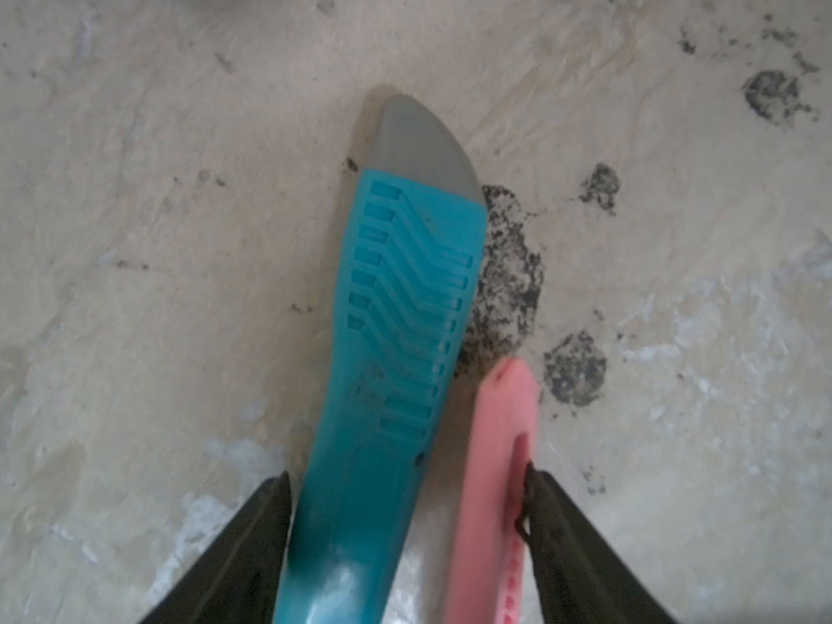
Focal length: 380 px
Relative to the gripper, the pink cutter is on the right.
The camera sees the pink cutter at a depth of 8.8cm.
